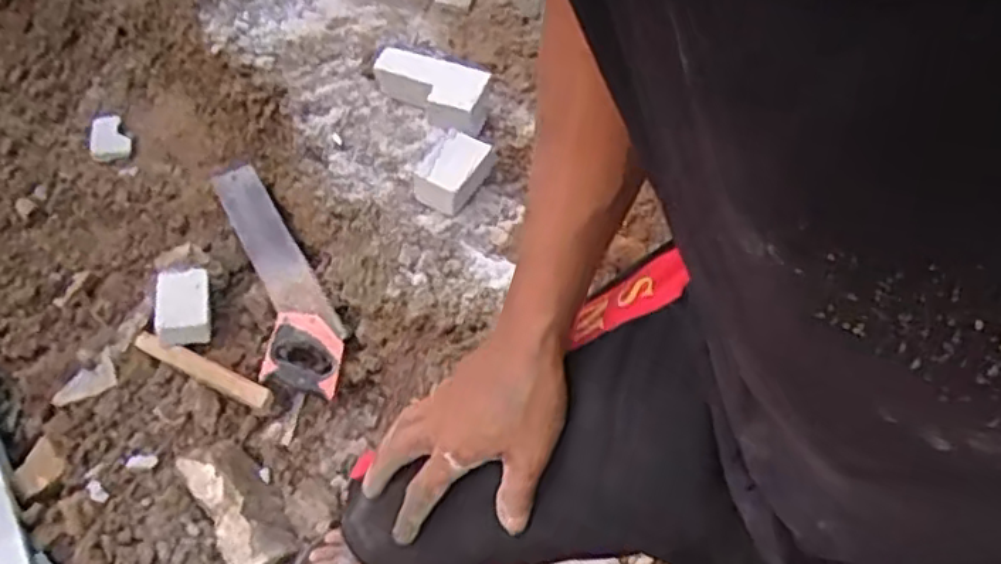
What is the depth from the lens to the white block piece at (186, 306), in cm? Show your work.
Edges: (183, 269), (183, 345)
Actual span across the view ≈ 11.6 cm
Span in the image = 345 - 269 = 76 px
Focal length ≈ 850 px
Depth = focal length * actual span / span in the image = 850 * 11.6 / 76 = 129.7 cm
